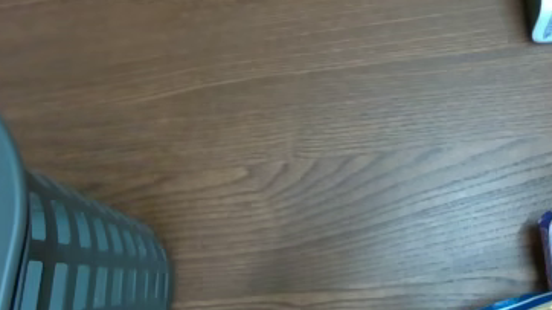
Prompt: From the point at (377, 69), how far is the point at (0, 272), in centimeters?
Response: ~37.3 centimeters

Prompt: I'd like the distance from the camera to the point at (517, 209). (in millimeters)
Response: ~429 millimeters

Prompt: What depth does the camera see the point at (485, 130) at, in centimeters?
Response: ~45.3 centimeters

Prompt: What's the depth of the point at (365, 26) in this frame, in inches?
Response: ~19.9 inches

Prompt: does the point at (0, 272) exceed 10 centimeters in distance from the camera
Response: yes

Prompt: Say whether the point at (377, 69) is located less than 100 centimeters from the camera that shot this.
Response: yes

